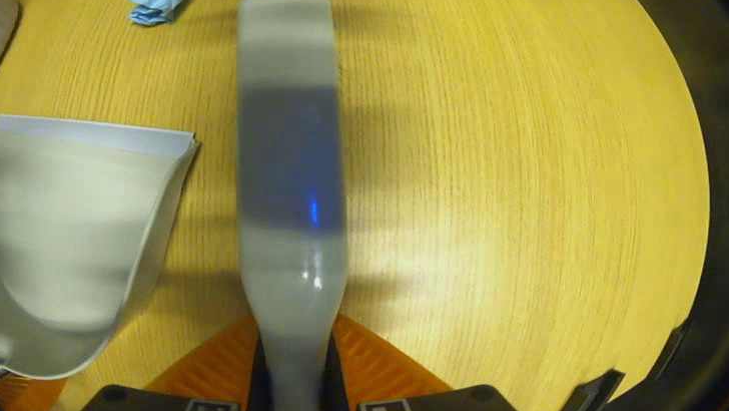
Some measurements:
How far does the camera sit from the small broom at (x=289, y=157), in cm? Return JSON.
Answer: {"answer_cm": 9.8}
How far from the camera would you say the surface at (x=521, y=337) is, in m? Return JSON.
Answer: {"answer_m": 0.182}
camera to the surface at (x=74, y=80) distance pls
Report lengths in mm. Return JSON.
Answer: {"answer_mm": 130}
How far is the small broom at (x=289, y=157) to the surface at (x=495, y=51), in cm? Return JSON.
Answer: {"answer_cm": 16.0}
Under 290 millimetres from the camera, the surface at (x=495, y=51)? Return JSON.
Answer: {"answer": true}
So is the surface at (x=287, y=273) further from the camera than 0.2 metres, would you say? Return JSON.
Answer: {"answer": false}
